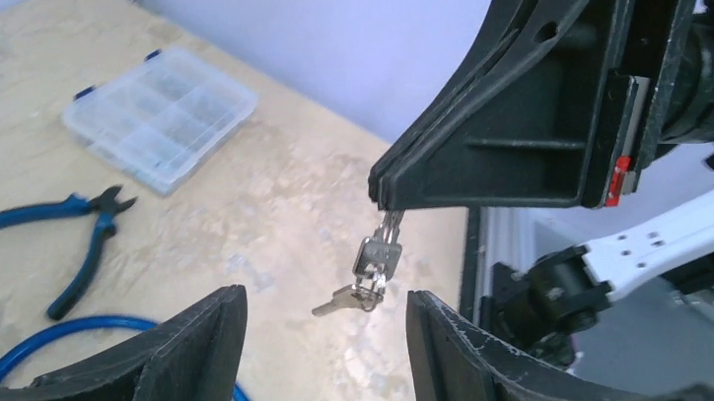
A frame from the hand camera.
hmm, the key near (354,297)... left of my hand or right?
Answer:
right
